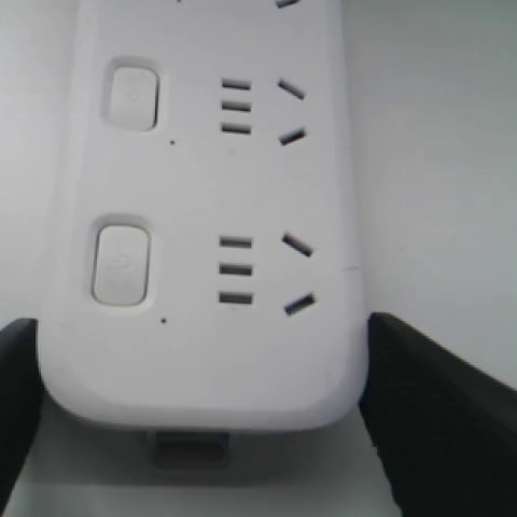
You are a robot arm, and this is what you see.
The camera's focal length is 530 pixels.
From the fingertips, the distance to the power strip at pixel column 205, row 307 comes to 1.8 cm.
